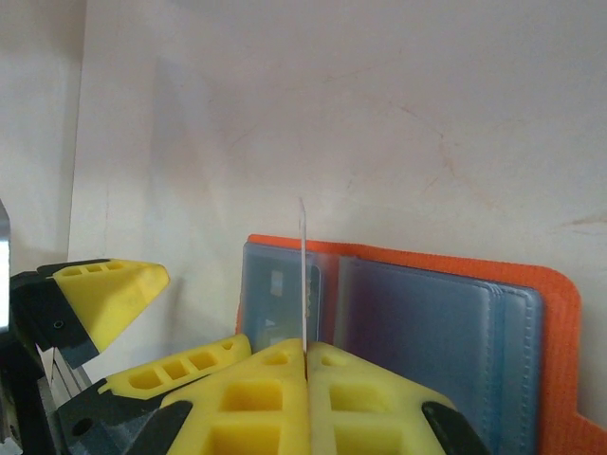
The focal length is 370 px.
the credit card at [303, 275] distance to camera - 14.2 cm
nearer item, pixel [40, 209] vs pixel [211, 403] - pixel [211, 403]
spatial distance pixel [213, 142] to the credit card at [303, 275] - 12.6 cm
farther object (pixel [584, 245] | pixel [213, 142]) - pixel [213, 142]
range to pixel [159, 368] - 14.4 cm
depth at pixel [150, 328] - 29.5 cm
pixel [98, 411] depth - 12.2 cm
